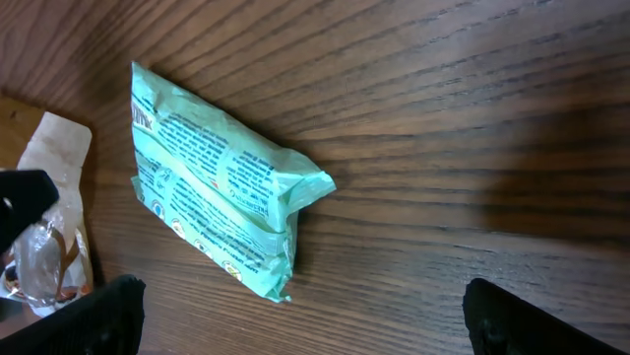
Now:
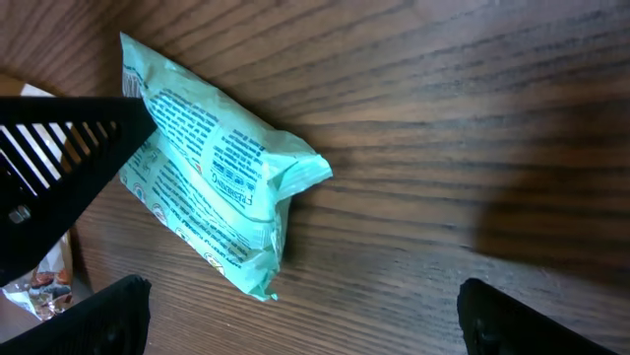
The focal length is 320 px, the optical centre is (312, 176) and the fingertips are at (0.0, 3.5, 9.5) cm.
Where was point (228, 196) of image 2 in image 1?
[246, 208]
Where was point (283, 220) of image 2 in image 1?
[293, 230]
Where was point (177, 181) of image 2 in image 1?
[191, 197]
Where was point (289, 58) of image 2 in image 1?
[287, 81]
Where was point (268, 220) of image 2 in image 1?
[280, 231]
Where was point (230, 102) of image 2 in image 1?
[237, 124]
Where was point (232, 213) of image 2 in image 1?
[248, 223]
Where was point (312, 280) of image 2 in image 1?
[319, 283]
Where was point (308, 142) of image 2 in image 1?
[310, 157]
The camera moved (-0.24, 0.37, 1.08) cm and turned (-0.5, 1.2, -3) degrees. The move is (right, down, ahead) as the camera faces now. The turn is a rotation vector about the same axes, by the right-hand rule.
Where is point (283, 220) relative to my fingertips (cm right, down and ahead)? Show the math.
Same point in image 1: (293, 230)
Lens distortion: small
With the camera's turn undone = (293, 230) rotated by (0.5, -1.2, 3) degrees = (284, 226)
Shift in y = 226 - 220 = 6 px, too small to triangulate
Depth by eye: about 12.6 cm
Right of the camera = (x - centre x) * depth / focal length = (283 - 312) * 12.6 / 320 = -1.1 cm
Down from the camera = (y - centre y) * depth / focal length = (220 - 176) * 12.6 / 320 = 1.7 cm
From the fingertips = (right, down, depth) - fingertips = (-1.1, 1.7, 12.6) - (0.0, 3.5, 9.5) = (-1.1, -1.8, 3.1) cm
Would the fingertips close on that exact spot? no
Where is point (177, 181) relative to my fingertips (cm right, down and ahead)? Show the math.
Same point in image 1: (191, 197)
Lens distortion: small
With the camera's turn undone = (191, 197) rotated by (0.5, -1.2, 3) degrees = (182, 188)
Shift in y = 188 - 181 = 7 px, too small to triangulate
Depth by eye: about 14.4 cm
Right of the camera = (x - centre x) * depth / focal length = (177 - 312) * 14.4 / 320 = -6.1 cm
Down from the camera = (y - centre y) * depth / focal length = (181 - 176) * 14.4 / 320 = 0.2 cm
From the fingertips = (right, down, depth) - fingertips = (-6.1, 0.2, 14.4) - (0.0, 3.5, 9.5) = (-6.1, -3.3, 4.9) cm
Would the fingertips close on that exact spot? no
